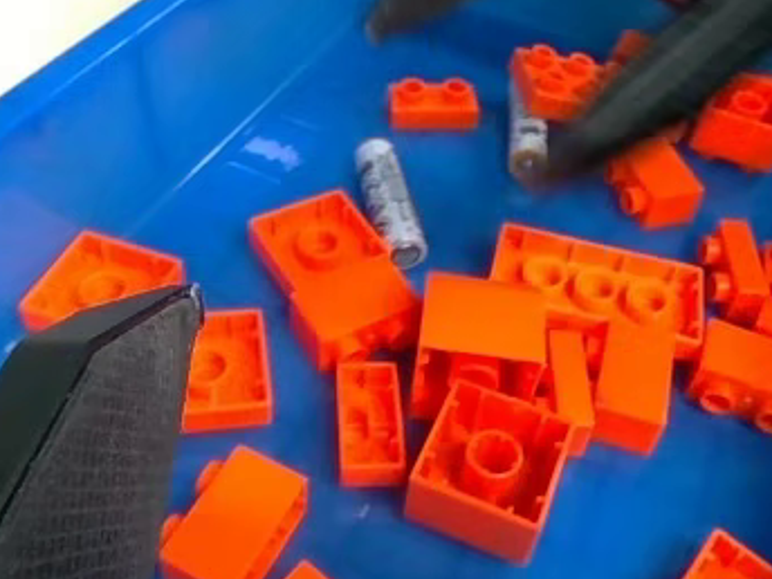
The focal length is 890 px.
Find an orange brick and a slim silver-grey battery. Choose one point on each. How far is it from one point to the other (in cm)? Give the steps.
Orange brick: pixel (227, 541), depth ≈ 18.7 cm
Slim silver-grey battery: pixel (391, 212), depth ≈ 26.3 cm
Difference across the image ≈ 8.0 cm
Depth difference = 26.3 - 18.7 = 7.6 cm
Distance = √(difference across the image² + depth difference²) = √(8.0² + 7.6²) = 11.0 cm
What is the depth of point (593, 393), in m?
0.226
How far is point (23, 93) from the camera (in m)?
0.216
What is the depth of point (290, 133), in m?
0.300
